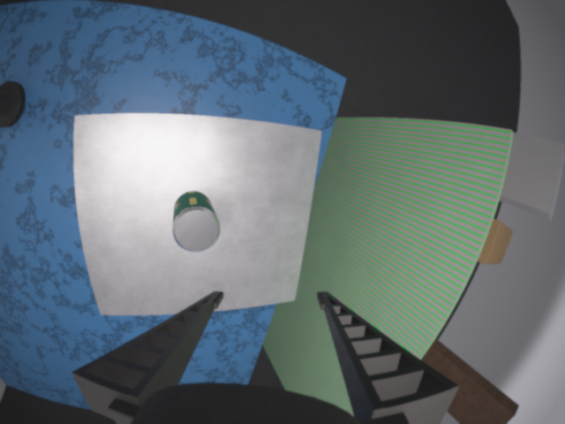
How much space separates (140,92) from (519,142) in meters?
2.018

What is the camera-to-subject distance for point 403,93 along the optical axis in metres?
1.437

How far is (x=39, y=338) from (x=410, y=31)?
2.530 m

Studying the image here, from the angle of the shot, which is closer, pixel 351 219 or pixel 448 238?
pixel 448 238

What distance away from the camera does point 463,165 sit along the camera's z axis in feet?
1.488

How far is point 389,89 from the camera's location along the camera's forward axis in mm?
1385

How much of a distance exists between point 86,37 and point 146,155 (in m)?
0.269

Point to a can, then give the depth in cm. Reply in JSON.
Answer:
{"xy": [195, 222], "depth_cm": 34.2}

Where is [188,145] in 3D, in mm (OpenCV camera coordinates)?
(-168, -119, 403)

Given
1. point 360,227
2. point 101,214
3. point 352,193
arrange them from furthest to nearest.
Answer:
point 352,193 > point 360,227 > point 101,214

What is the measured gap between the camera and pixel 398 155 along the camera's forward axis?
0.643 meters

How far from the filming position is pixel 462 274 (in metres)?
0.423

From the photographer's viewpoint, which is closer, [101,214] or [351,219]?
[101,214]

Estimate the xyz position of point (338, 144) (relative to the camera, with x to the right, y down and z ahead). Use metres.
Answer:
(0.219, -0.263, 0.912)

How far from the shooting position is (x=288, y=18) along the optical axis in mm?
1007

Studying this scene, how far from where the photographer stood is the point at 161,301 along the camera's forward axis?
47.1 cm

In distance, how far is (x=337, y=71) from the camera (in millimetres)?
1211

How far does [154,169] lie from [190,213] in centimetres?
13.6
